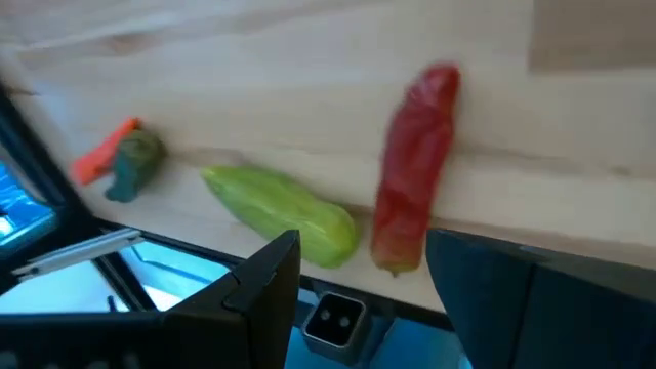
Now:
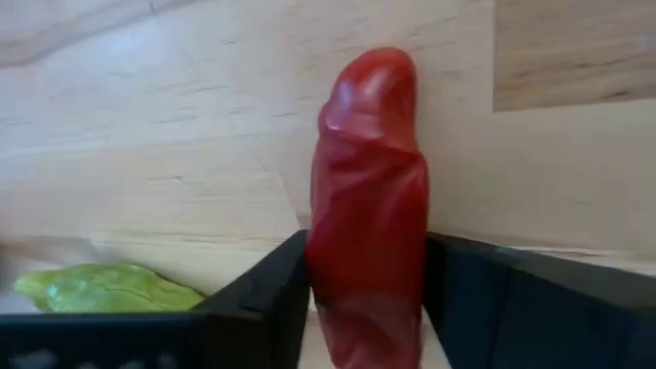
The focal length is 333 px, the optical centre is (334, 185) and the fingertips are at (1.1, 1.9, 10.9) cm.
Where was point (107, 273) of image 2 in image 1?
[257, 172]
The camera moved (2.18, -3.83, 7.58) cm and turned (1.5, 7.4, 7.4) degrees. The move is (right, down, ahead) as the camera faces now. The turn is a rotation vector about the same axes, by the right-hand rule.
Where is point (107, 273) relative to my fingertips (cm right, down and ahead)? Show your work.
In image 1: (257, 172)
Lens distortion: small
With the camera's turn undone = (257, 172) rotated by (-1.5, -7.4, -7.4) degrees = (210, 194)
Parallax in x = 210 − 107 = 103 px
Pixels from centre = 210 − 334 = -124 px
Depth = (focal length × move right − pixels from centre × move ahead) / parallax = (333 × 2.18 − (-124) × 7.58) / 103 = (725.94 − (-939.92)) / 103 = 1665.86 / 103 = 16.2 cm
Right of the camera ≈ -11.2 cm
Down from the camera ≈ 4.3 cm
From the fingertips = (right, down, depth) − fingertips = (-11.2, 4.3, 16.2) − (1.1, 1.9, 10.9) = (-12.3, 2.4, 5.3) cm
Between the fingers? no
